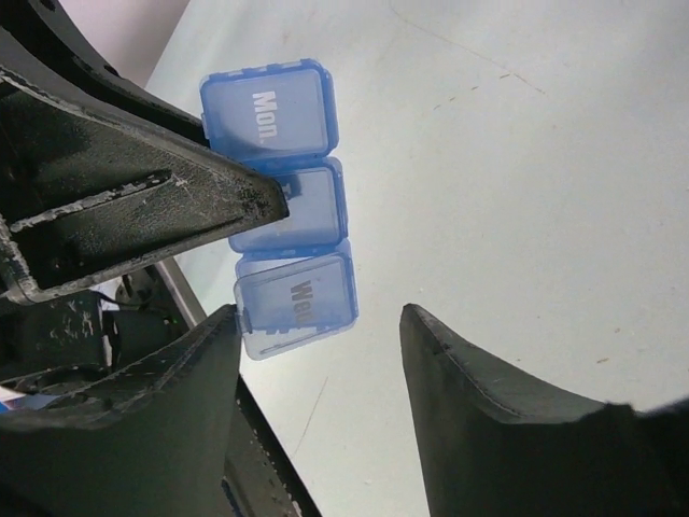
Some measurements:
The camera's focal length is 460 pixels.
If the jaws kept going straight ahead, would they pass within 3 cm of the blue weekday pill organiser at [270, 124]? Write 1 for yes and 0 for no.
0
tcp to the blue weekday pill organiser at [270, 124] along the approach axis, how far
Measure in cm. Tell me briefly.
3.9 cm more.
